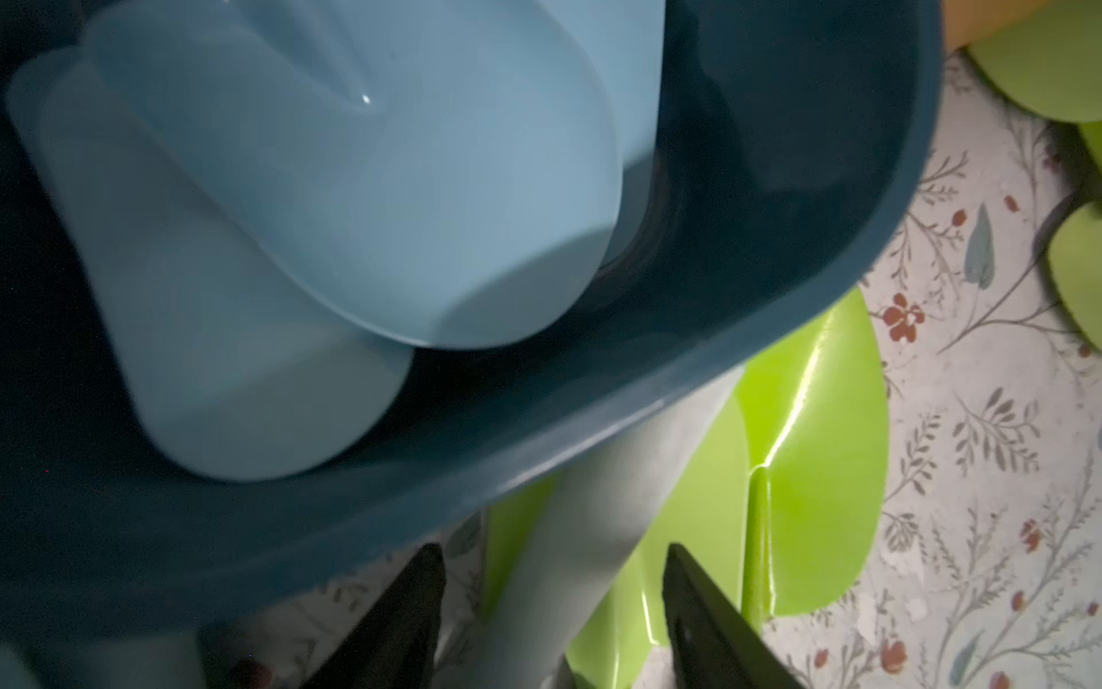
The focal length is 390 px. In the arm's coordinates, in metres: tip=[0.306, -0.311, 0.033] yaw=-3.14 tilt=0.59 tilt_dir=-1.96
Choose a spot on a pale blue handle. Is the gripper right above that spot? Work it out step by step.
Pale blue handle: pixel (587, 501)
Going straight down, the gripper lands at: (550, 562)
Error right in the picture ≈ 0.005 m
Error up in the picture ≈ 0.017 m
Picture right, in the arm's axes = (cos(yaw), sin(yaw)) = (cos(-3.14), sin(-3.14)) = (-1.000, -0.002)
Picture up, in the arm's axes = (-sin(yaw), cos(yaw)) = (0.002, -1.000)
Move = error right · picture right + error up · picture up = 0.005 · (-1.000, -0.002) + 0.017 · (0.002, -1.000) = (-0.005, -0.017) m
Target = tip + move = (0.306, -0.311) + (-0.005, -0.017) = (0.301, -0.328) m
Distance to move = √((-0.005)² + (-0.017)²) = 0.018 m
Lined up (within 0.02 m)? 0.018 < 0.02, so yes
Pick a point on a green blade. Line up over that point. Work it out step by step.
Green blade: pixel (816, 447)
Going straight down, the gripper lands at: (550, 562)
Error right in the picture ≈ 0.089 m
Error up in the picture ≈ 0.021 m
Picture right, in the arm's axes = (cos(yaw), sin(yaw)) = (cos(-3.14), sin(-3.14)) = (-1.000, -0.002)
Picture up, in the arm's axes = (-sin(yaw), cos(yaw)) = (0.002, -1.000)
Move = error right · picture right + error up · picture up = 0.089 · (-1.000, -0.002) + 0.021 · (0.002, -1.000) = (-0.089, -0.021) m
Target = tip + move = (0.306, -0.311) + (-0.089, -0.021) = (0.217, -0.332) m
Distance to move = √((-0.089)² + (-0.021)²) = 0.091 m
Lined up to begin with (within 0.02 m)? 0.091 ≥ 0.02, so no
